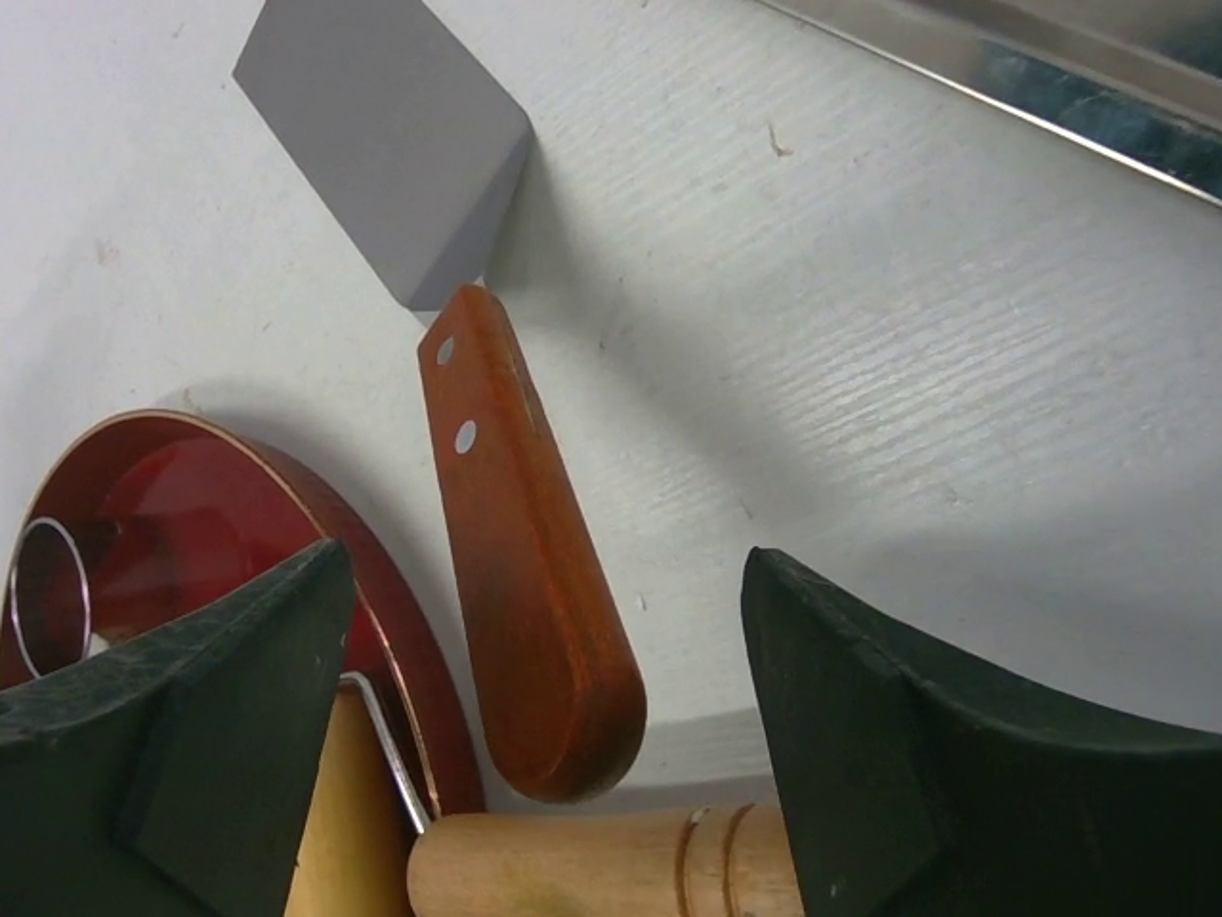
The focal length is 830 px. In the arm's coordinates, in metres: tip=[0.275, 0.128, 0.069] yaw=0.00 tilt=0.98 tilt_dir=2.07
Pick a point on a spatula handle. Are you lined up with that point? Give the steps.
Spatula handle: at (554, 663)
Where the gripper would land if lowered straight down: (546, 559)
Offset right in the picture ≈ 0.019 m
Offset up in the picture ≈ -0.010 m
Picture right, in the arm's axes = (cos(yaw), sin(yaw)) = (cos(0.00), sin(0.00)) = (1.000, 0.000)
Picture up, in the arm's axes = (-sin(yaw), cos(yaw)) = (0.000, 1.000)
Move = offset right · picture right + offset up · picture up = 0.019 · (1.000, 0.000) + (-0.010) · (0.000, 1.000) = (0.019, -0.010) m
New position = tip + move = (0.275, 0.128) + (0.019, -0.010) = (0.294, 0.118) m
Length of the move = √(0.019² + (-0.010)²) = 0.021 m
Lined up (within 0.02 m)? 0.021 ≥ 0.02, so no
